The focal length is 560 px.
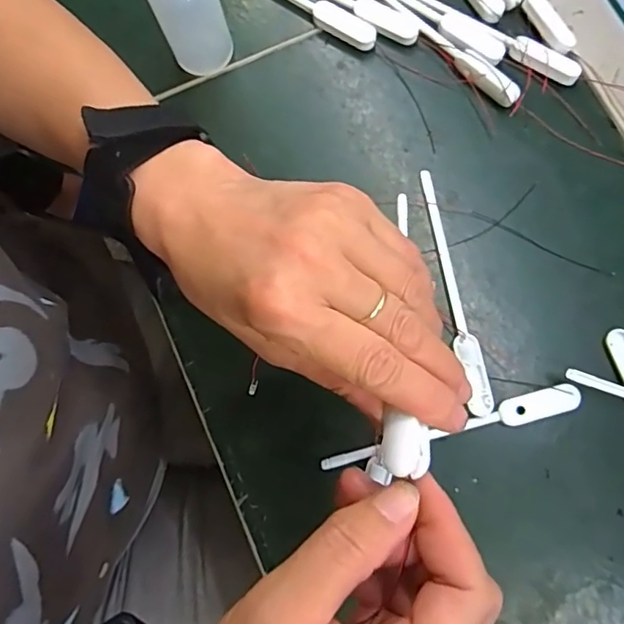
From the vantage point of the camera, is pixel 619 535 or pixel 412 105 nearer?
pixel 619 535

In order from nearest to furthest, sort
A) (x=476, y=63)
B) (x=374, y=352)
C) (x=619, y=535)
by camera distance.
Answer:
(x=374, y=352) → (x=619, y=535) → (x=476, y=63)

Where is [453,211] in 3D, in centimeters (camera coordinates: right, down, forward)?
(8.6, -6.2, 33.3)

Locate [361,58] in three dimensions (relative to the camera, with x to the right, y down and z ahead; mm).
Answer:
(32, -165, 352)

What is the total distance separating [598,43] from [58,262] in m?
0.41

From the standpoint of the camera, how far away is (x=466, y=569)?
190mm

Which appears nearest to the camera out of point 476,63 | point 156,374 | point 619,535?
point 619,535

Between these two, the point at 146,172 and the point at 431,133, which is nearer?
the point at 146,172

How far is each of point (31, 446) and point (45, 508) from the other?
0.03 m

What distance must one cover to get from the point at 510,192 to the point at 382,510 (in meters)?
0.21

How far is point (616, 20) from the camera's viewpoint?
0.34m

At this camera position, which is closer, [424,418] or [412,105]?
[424,418]

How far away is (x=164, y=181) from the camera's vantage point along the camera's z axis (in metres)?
0.25

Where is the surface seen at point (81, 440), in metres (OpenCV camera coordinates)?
(-0.126, 0.069, 0.319)

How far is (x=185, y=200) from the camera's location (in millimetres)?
243

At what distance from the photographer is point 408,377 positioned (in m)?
0.21

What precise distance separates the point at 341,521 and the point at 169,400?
1.020ft

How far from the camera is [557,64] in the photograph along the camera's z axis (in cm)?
33.2

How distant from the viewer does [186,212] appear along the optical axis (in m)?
0.24

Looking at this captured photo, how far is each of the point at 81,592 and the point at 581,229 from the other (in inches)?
14.23

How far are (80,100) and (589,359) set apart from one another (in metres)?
0.31

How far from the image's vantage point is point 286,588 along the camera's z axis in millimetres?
187

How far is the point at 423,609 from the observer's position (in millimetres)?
188
